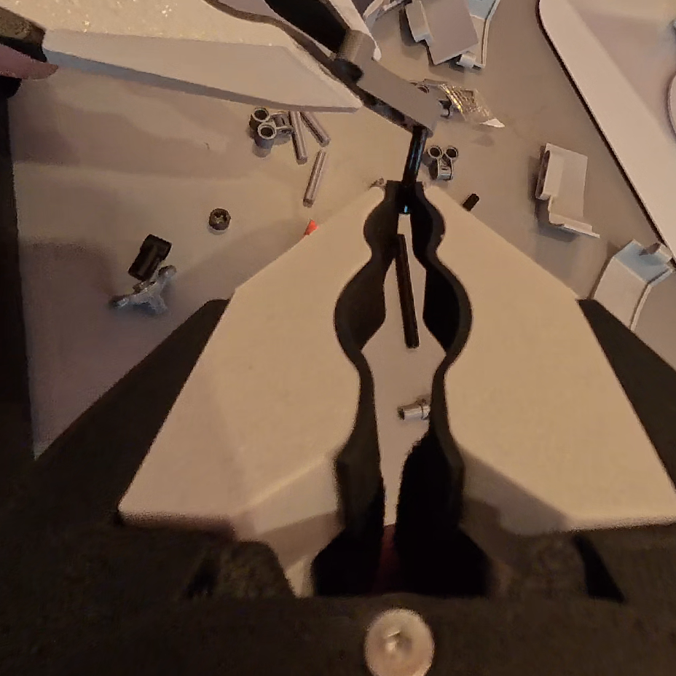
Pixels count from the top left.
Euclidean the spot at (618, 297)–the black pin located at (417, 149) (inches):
6.2
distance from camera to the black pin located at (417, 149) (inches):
5.7
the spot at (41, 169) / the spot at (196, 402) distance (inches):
6.8
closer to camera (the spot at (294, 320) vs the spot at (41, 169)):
spot at (294, 320)
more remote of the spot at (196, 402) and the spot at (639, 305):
spot at (639, 305)
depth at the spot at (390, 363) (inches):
9.0
